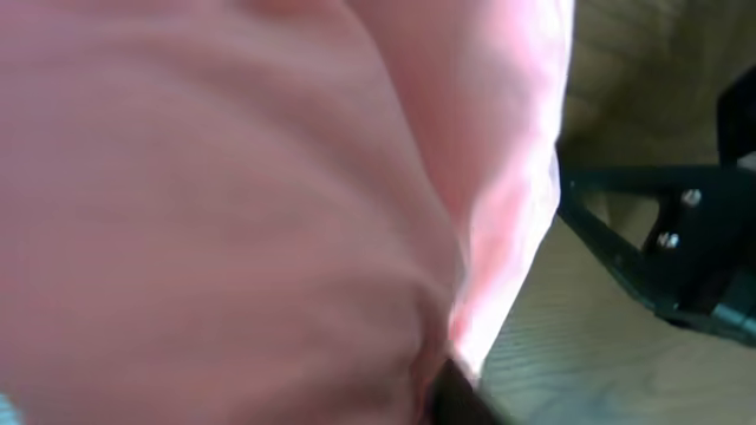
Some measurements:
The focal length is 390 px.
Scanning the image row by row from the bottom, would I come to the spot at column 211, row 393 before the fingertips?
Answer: Yes.
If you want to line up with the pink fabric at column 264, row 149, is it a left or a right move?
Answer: My answer: left.
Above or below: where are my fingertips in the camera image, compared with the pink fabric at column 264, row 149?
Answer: The fingertips appear below the pink fabric at column 264, row 149 in the camera image.
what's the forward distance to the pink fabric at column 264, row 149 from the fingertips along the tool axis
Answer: About 55 millimeters.
